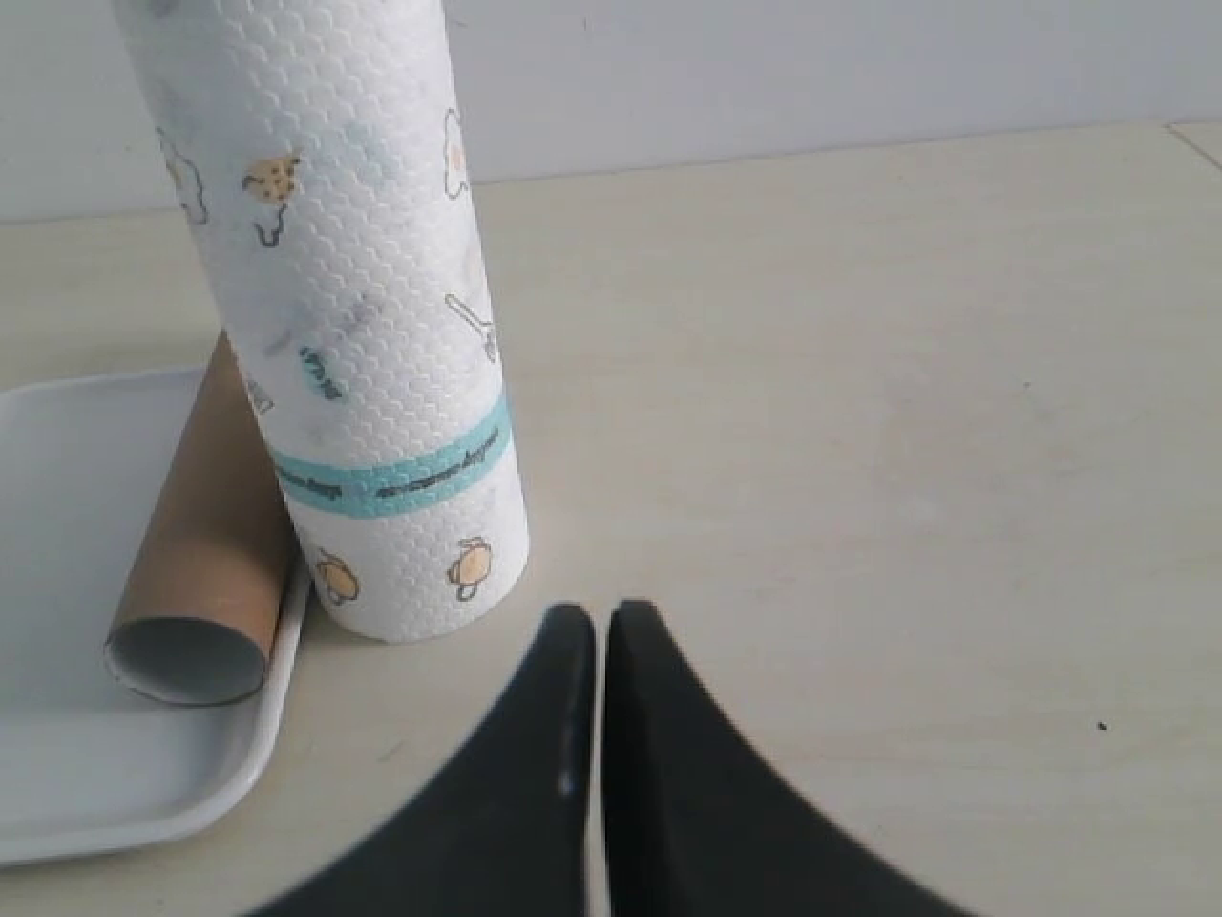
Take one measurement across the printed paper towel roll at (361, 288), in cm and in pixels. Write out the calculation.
True size: about 7.7 cm
Endpoints: (228, 333), (480, 249)
Size in the image = sqrt((480 - 228)^2 + (333 - 249)^2) = 266 px
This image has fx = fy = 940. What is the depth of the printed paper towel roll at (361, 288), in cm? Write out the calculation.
Distance = focal length * true size / size in the image = 940 * 7.7 / 266 = 27.2 cm
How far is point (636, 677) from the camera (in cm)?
9.5
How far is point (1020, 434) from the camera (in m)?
0.396
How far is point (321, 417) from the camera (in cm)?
28.0
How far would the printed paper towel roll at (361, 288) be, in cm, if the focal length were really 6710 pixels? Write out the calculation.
Distance = focal length * true size / size in the image = 6710 * 7.7 / 266 = 194.2 cm
